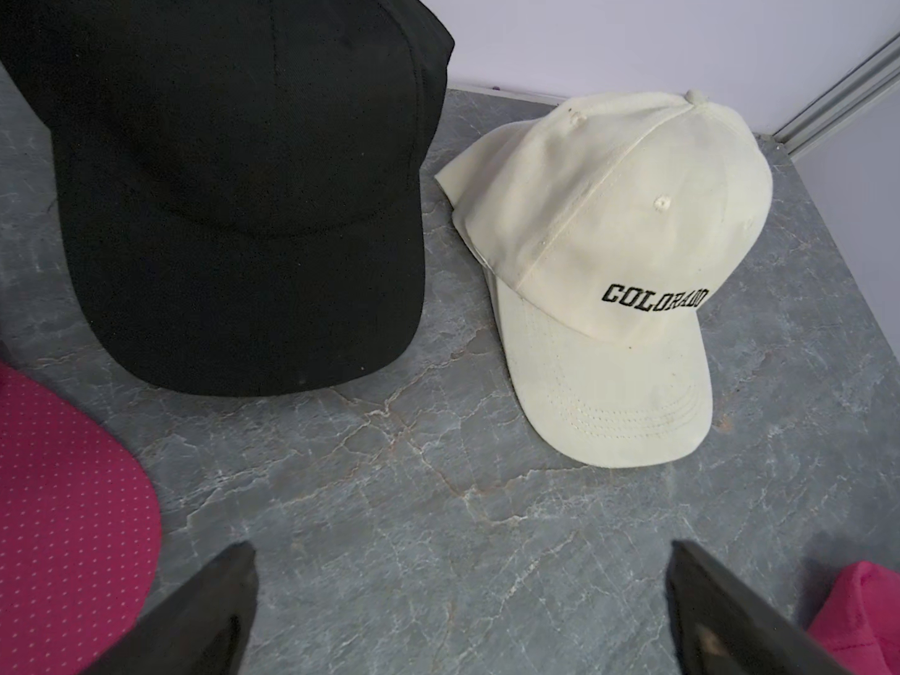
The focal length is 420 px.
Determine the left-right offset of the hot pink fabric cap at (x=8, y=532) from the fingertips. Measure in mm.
left by 179 mm

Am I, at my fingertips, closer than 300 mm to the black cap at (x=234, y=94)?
yes

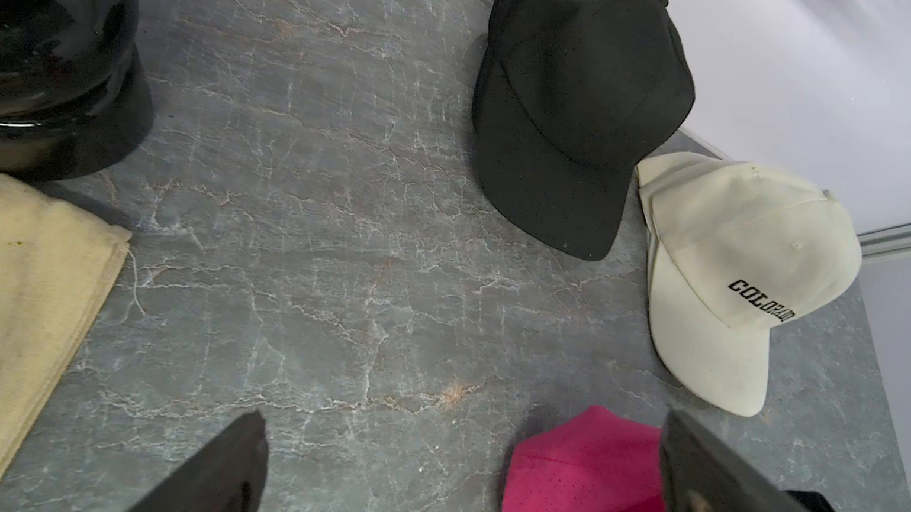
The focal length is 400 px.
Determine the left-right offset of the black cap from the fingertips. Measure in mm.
right by 101 mm

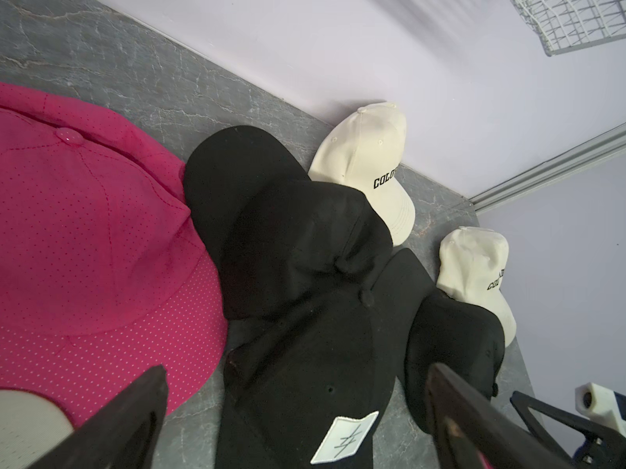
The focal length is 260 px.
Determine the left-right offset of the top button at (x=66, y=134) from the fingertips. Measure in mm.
left by 162 mm

